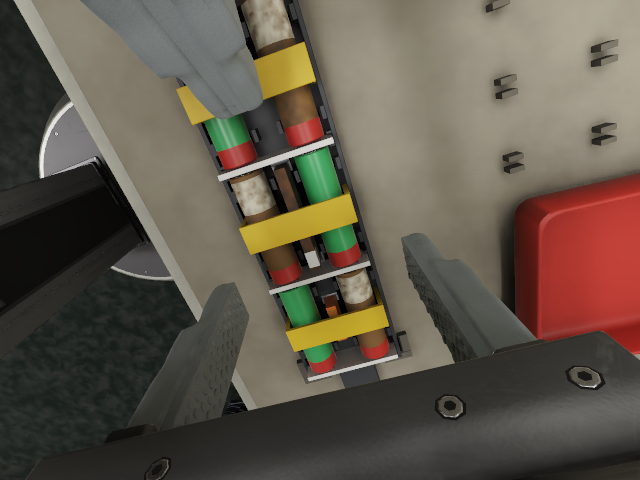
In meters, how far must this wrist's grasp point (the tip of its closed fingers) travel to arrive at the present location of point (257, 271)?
0.074

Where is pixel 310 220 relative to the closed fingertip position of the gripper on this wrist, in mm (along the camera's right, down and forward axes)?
(-6, -27, 24)

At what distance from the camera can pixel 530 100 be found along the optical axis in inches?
6.98

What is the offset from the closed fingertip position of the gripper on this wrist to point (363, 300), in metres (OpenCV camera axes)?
(0.025, 0.018, 0.047)

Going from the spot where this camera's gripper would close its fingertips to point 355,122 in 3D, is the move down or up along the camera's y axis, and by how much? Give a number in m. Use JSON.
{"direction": "up", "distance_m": 0.080}

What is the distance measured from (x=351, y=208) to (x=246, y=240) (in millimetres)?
58

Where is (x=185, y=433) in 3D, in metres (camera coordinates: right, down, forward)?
(-0.025, 0.036, 0.064)

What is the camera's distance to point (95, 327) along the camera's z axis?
4.166 ft

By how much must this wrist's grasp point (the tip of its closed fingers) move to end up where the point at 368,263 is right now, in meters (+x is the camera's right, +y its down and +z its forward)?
(0.026, -0.004, 0.038)

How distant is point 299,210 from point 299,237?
1.5cm

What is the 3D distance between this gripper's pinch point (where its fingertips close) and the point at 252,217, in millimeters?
53

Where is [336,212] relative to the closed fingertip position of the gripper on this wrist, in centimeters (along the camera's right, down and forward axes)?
(0.8, -3.1, 2.2)

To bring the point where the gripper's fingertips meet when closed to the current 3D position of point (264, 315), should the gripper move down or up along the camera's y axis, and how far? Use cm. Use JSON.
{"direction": "down", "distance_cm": 3.3}

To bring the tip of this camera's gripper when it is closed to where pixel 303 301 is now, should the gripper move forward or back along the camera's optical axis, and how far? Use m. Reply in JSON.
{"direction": "forward", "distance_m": 0.048}

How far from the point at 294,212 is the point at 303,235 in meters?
0.014

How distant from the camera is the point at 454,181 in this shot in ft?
0.635

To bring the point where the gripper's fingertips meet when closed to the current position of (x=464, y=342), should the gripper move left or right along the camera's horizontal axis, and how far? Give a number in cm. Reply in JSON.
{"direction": "right", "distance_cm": 3.6}

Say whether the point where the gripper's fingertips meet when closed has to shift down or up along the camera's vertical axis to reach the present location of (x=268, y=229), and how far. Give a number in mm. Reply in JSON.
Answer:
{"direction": "up", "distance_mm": 23}

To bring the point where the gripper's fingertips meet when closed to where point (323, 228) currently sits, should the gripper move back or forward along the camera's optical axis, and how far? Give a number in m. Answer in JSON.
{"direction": "forward", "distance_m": 0.026}

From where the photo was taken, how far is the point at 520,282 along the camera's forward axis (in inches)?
8.19
